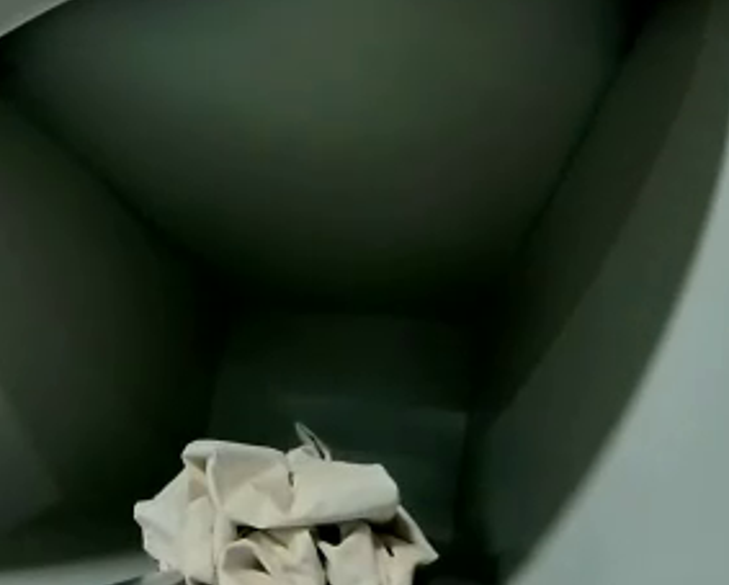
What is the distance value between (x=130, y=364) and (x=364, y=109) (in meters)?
0.231

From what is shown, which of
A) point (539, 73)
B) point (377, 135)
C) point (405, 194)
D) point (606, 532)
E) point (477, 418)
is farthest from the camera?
point (477, 418)

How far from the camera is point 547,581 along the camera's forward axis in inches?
5.47

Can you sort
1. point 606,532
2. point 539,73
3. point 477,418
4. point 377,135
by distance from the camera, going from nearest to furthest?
point 606,532 < point 539,73 < point 377,135 < point 477,418

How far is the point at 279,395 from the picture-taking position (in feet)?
1.236

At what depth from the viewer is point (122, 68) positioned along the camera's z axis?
0.129m

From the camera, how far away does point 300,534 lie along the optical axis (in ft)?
0.227

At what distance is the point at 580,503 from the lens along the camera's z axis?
13.4 cm

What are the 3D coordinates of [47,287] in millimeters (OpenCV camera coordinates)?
(-171, -10, 174)

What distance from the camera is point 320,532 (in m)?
0.073

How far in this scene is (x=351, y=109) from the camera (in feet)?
0.531

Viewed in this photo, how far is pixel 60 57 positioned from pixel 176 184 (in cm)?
9.5

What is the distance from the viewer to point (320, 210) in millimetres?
234

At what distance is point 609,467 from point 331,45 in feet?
0.583

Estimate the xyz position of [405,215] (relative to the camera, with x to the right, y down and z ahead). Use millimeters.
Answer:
(25, -47, 239)

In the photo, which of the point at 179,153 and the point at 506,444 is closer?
the point at 179,153

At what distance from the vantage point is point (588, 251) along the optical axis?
16.4 centimetres

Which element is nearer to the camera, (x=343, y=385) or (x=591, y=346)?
(x=591, y=346)

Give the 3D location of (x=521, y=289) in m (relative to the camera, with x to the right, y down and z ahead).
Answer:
(0.104, -0.004, 0.257)

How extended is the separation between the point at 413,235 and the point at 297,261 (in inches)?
3.61

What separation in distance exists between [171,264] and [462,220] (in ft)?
0.731

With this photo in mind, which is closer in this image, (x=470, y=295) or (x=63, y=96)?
(x=63, y=96)

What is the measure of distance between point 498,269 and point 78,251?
28.2cm
